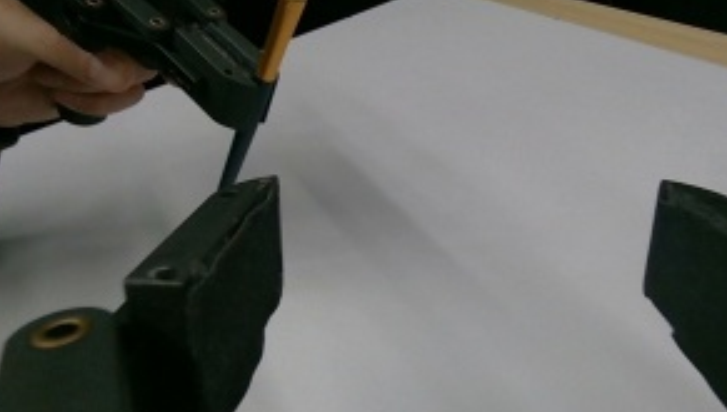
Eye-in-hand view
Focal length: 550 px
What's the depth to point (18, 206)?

About 43.4 centimetres from the camera.

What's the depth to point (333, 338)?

About 26.6 centimetres from the camera.

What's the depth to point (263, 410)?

About 24.5 centimetres from the camera.

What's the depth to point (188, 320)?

About 6.6 centimetres from the camera.

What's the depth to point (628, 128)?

About 34.1 centimetres from the camera.

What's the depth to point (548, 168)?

About 32.7 centimetres from the camera.

